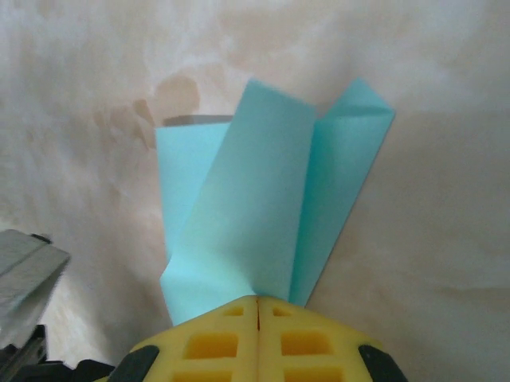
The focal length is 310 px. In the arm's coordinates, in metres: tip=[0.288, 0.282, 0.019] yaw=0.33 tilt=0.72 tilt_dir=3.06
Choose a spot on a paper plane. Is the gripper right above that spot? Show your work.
Paper plane: pixel (255, 224)
Spot straight below the gripper: (276, 299)
Gap right in the picture ≈ -0.002 m
Gap up in the picture ≈ 0.027 m
Picture right, in the arm's axes = (cos(yaw), sin(yaw)) = (cos(0.33), sin(0.33)) = (0.946, 0.324)
Picture up, in the arm's axes = (-sin(yaw), cos(yaw)) = (-0.324, 0.946)
Move = gap right · picture right + gap up · picture up = -0.002 · (0.946, 0.324) + 0.027 · (-0.324, 0.946) = (-0.011, 0.025) m
Goal = tip + move = (0.288, 0.282) + (-0.011, 0.025) = (0.277, 0.307) m
Length of the move = √((-0.011)² + 0.025²) = 0.027 m
Lined up (within 0.02 m)? 0.027 ≥ 0.02, so no
